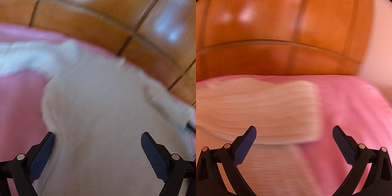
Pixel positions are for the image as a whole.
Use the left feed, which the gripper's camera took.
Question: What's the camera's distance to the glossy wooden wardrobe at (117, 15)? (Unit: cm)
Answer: 34.8 centimetres.

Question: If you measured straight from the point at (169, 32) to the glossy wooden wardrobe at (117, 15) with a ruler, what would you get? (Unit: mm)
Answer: 245 millimetres.

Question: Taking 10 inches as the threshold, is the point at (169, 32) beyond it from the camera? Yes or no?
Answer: Yes.

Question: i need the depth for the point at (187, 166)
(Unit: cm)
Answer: 5.2 centimetres.

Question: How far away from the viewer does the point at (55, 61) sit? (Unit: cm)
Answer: 23.7 centimetres.

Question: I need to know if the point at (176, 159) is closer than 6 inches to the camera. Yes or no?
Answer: Yes.

